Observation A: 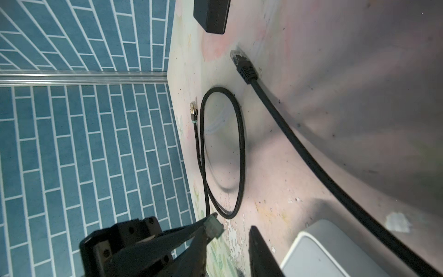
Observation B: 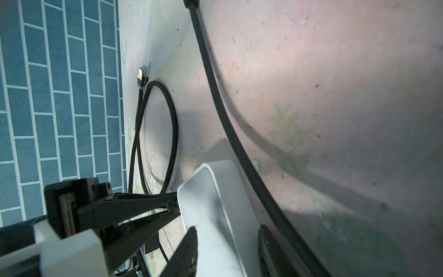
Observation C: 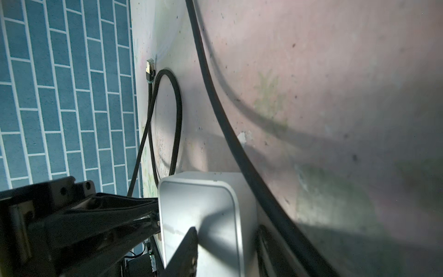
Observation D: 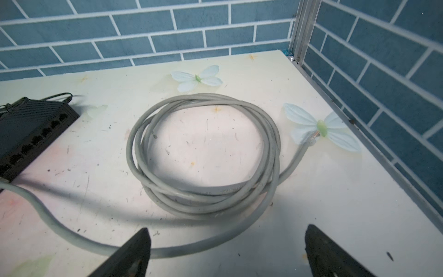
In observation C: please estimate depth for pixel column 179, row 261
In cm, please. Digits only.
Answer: 6.8
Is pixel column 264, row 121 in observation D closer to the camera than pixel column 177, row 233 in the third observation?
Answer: no
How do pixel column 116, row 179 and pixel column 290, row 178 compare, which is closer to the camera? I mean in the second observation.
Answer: pixel column 290, row 178
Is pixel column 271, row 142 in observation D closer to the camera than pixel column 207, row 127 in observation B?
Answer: no
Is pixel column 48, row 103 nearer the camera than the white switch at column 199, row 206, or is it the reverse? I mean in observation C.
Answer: white switch at column 199, row 206
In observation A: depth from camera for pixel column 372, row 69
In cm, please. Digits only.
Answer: 7.9
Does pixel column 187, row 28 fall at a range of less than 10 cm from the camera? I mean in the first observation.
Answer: no
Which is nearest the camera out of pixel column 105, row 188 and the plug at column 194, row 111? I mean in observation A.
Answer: plug at column 194, row 111
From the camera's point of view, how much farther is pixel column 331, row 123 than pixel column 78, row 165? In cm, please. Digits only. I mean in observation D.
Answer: 3.1
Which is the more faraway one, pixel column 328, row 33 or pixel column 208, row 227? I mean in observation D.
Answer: pixel column 328, row 33
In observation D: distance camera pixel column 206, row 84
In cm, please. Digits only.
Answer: 31.0
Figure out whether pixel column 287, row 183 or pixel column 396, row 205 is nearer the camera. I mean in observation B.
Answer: pixel column 396, row 205
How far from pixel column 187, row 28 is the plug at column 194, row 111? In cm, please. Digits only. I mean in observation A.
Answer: 15.4
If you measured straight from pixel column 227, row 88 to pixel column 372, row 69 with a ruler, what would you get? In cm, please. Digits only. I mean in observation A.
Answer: 15.5
